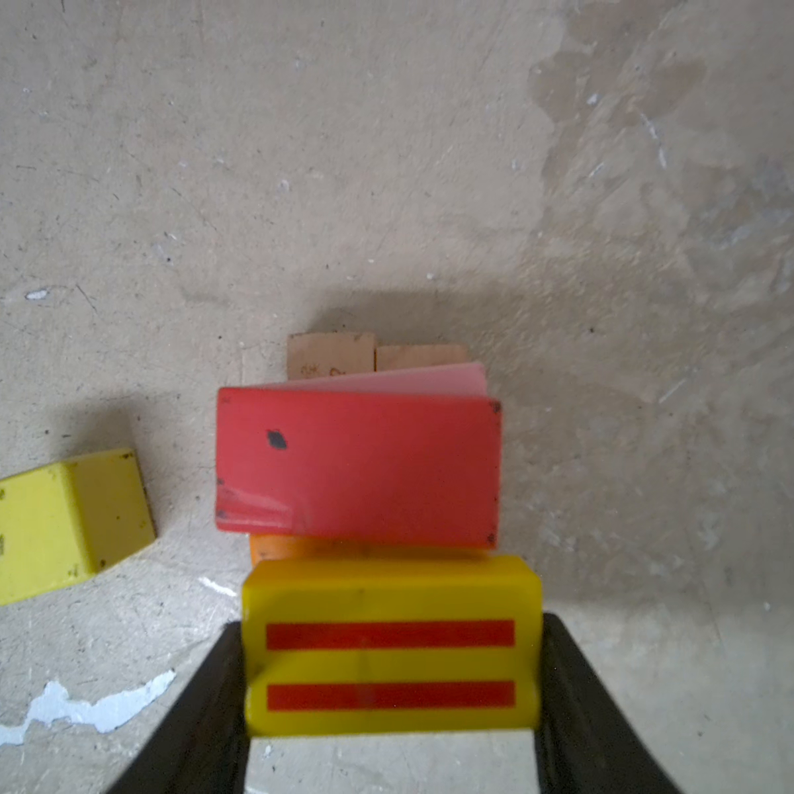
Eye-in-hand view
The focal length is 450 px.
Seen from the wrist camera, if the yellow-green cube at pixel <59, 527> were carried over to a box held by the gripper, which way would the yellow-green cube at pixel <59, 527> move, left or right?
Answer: right
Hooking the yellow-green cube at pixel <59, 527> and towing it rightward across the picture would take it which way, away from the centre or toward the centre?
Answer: toward the centre
